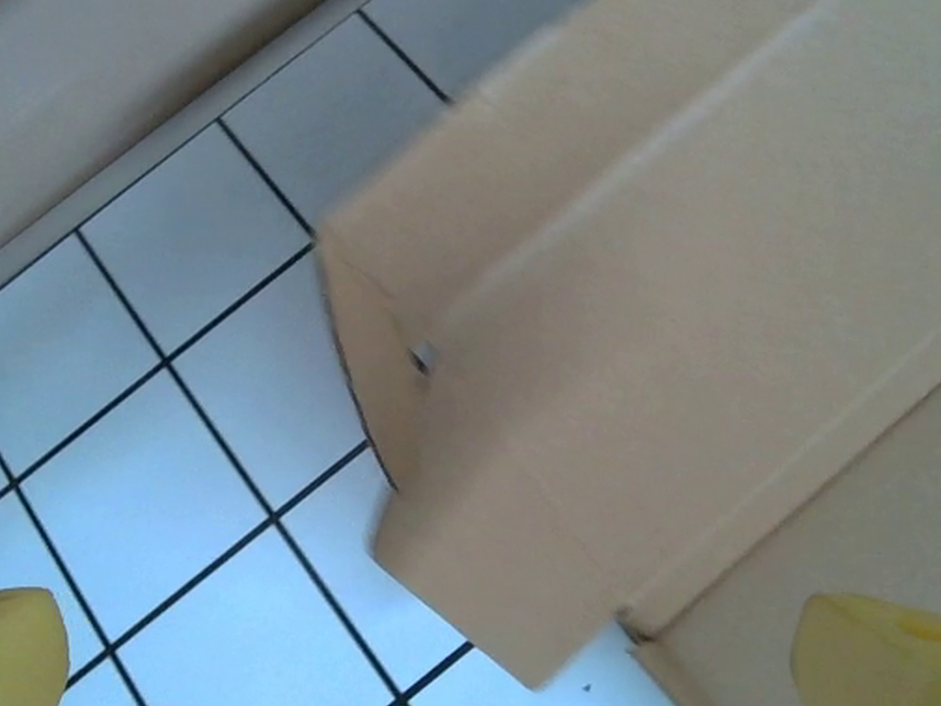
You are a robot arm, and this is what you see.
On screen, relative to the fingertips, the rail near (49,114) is higher.
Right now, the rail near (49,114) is 383 millimeters from the gripper tips.
